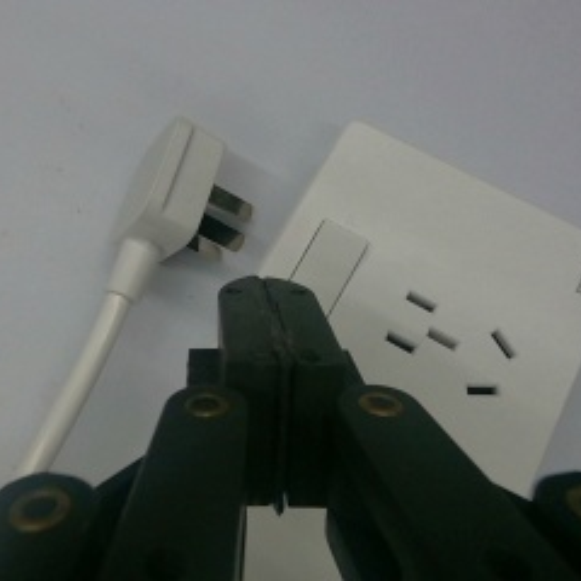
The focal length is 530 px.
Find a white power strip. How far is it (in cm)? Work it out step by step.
Pixel: (458, 284)
Endpoints: (283, 230), (574, 374)
Span in pixels = √((574 − 283)² + (374 − 230)²) = 325 px
Physical span ≈ 8.3 cm
Distance from the camera = focal length × physical span ÷ span in pixels = 530 × 8.3 ÷ 325 = 13.5 cm
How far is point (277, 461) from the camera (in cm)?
7.8
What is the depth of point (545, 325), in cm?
13.6
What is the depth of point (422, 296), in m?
0.14
